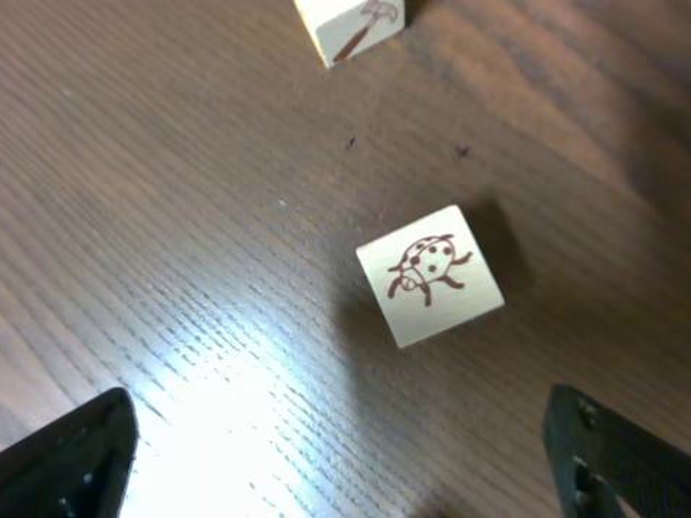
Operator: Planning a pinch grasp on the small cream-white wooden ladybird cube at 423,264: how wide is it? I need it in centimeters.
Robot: 3.0 cm
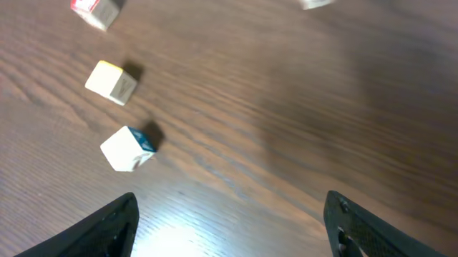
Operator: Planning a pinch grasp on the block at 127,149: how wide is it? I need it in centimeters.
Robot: 4.0 cm
